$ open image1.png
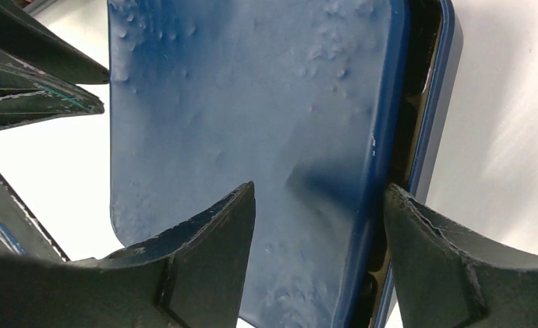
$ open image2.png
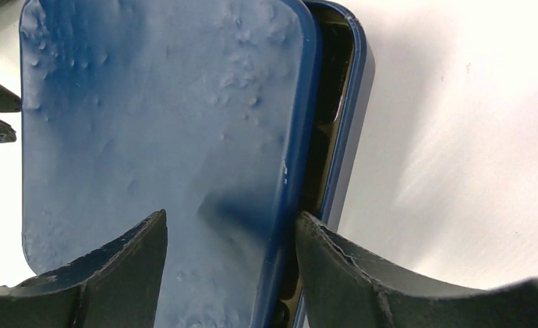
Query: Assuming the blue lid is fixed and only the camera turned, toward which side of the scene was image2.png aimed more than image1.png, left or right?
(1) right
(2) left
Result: (1) right
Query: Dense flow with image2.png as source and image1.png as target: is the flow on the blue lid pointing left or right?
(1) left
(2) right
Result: (2) right
